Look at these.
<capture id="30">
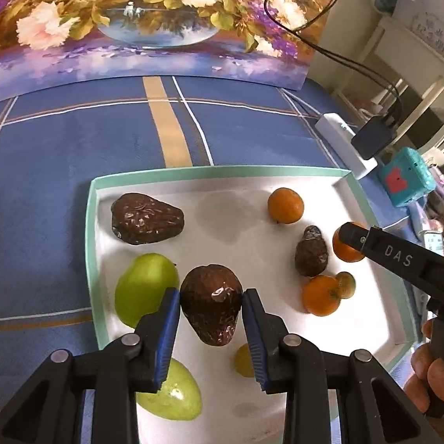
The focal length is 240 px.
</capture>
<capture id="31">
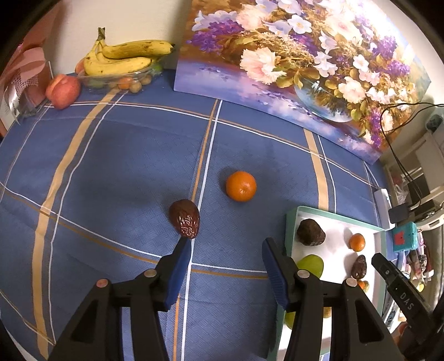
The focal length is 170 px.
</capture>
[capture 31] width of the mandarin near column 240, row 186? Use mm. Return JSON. {"estimate_mm": 39}
